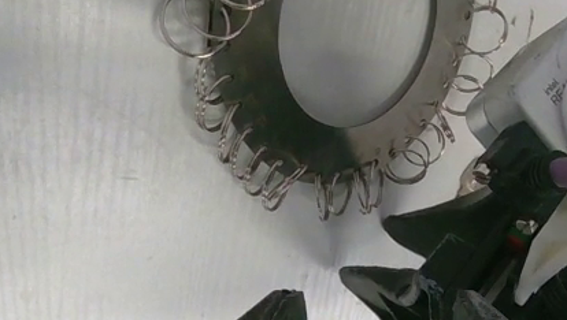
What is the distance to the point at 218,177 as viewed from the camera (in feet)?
0.814

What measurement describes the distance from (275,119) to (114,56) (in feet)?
0.222

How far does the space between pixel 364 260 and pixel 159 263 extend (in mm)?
119

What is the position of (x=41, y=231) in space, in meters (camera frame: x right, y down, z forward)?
(-0.081, 0.025, 0.216)

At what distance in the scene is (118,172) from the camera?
224 mm

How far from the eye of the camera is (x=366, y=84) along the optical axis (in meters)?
0.275

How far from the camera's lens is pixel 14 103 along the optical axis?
198 mm

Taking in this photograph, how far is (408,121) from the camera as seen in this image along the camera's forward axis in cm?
29.4

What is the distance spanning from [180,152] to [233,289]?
0.074 meters

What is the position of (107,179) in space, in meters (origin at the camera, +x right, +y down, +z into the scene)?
(-0.061, 0.008, 0.223)

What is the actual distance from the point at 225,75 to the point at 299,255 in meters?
0.101

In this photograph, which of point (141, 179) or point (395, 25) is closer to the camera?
point (141, 179)

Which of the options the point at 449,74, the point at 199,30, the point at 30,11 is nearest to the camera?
the point at 30,11

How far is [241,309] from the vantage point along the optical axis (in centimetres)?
28.0

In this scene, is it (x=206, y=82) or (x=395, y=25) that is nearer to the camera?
(x=206, y=82)

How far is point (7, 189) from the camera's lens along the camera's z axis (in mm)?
206

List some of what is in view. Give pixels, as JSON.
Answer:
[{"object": "keyring disc", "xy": [254, 101]}]

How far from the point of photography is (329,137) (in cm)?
27.0
